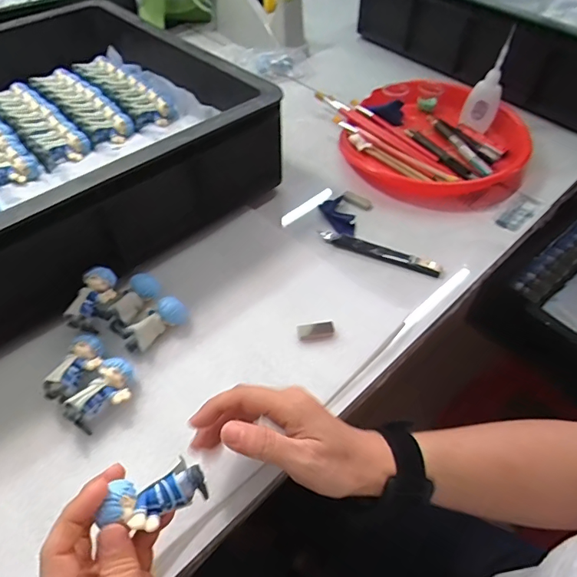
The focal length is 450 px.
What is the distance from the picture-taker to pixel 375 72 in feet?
2.899

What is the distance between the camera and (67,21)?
0.644 meters

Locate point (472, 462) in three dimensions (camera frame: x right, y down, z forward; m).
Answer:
(0.129, 0.122, 0.316)

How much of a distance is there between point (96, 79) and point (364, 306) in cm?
50.0

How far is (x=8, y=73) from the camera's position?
0.685 m

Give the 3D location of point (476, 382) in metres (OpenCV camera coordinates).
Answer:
(0.310, 0.155, 0.743)

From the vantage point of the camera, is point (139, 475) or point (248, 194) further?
point (248, 194)

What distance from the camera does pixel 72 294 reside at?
421mm

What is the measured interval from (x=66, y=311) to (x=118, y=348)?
5.8cm

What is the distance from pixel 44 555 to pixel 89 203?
0.887 ft

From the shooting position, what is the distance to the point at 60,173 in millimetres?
538

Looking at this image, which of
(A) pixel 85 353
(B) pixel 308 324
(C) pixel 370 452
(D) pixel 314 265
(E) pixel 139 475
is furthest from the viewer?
(D) pixel 314 265

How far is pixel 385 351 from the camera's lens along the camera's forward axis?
42.3 cm

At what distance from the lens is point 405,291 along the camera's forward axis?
1.548 feet

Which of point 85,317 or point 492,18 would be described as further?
point 492,18

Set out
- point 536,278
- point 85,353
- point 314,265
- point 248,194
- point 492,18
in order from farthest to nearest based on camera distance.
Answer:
1. point 536,278
2. point 492,18
3. point 248,194
4. point 314,265
5. point 85,353

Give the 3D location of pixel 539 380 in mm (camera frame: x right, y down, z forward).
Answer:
(376, 138, 678)

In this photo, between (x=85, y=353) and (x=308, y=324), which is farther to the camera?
(x=308, y=324)

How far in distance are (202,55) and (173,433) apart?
1.464ft

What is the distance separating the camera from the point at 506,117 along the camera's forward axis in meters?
0.639

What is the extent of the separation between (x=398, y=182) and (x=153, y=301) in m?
0.318

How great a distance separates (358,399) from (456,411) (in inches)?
18.01

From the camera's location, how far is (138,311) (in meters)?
0.437
